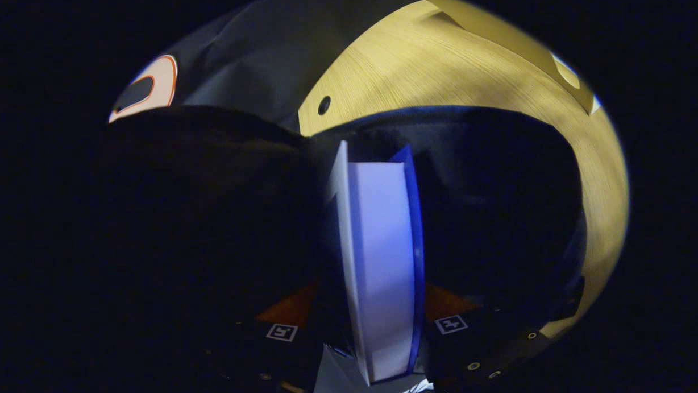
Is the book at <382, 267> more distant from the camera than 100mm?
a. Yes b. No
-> b
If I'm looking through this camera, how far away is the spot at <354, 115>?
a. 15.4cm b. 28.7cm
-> b
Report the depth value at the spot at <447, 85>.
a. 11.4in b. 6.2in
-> b
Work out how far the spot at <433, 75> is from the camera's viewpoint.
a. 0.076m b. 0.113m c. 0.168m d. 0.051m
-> c
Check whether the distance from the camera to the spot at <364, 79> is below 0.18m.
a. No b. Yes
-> a
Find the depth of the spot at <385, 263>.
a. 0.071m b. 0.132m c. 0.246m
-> a
